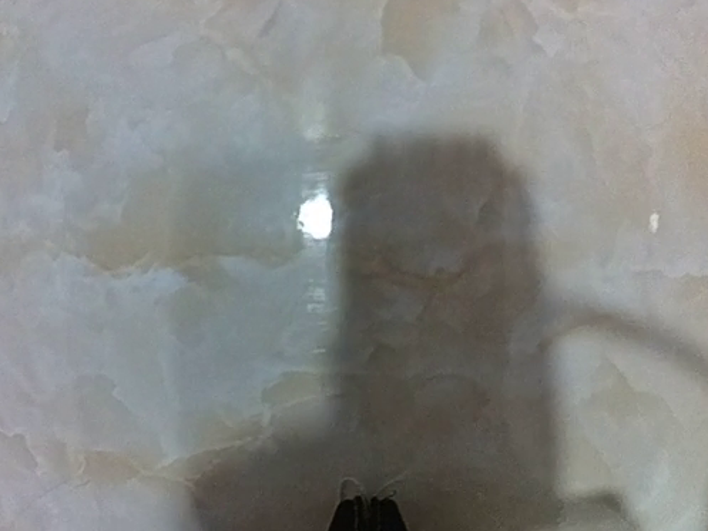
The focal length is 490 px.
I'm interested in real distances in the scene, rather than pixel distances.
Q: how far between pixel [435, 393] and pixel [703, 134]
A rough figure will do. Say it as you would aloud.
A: Three inches
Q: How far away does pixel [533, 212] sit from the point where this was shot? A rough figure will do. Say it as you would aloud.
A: Four inches
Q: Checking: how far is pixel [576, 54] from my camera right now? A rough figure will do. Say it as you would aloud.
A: Three inches
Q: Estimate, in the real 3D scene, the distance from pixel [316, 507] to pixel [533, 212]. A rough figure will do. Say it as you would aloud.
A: Three inches
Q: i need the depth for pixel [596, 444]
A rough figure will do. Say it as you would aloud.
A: Four inches
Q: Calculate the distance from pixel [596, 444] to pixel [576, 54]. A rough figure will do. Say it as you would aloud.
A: Three inches
